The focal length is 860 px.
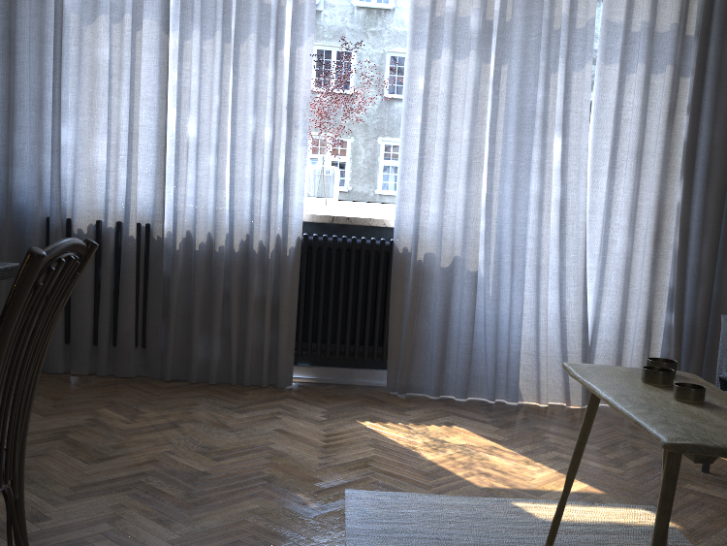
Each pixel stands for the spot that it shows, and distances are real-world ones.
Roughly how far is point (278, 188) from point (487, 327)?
1182 millimetres

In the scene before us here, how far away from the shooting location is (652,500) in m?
2.79

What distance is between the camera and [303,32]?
13.1ft

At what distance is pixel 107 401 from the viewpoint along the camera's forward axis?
11.9 ft

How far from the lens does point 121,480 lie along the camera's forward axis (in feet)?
8.75

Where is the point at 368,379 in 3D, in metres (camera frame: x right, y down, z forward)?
(0.03, 0.54, 4.31)

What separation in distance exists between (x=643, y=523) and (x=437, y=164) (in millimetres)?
2029

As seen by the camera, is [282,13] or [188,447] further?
[282,13]

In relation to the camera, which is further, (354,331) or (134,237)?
(354,331)

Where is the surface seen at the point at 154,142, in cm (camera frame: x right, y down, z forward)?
(-97, -61, 404)

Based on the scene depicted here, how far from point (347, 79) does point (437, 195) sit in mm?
677

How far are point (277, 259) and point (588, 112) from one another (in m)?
1.62

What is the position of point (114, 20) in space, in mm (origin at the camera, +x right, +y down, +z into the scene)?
(-1126, -1139, 3979)

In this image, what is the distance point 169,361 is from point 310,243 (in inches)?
34.4

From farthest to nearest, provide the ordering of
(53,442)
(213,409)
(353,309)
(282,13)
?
1. (353,309)
2. (282,13)
3. (213,409)
4. (53,442)

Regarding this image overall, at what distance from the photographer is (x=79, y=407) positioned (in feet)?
11.5

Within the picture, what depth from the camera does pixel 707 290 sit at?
13.5 feet

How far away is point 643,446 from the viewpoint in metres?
3.47

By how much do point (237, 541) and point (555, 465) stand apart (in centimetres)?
136

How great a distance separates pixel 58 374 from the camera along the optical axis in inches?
161

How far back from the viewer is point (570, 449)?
3353 millimetres

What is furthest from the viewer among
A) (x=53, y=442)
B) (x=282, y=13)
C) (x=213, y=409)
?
(x=282, y=13)
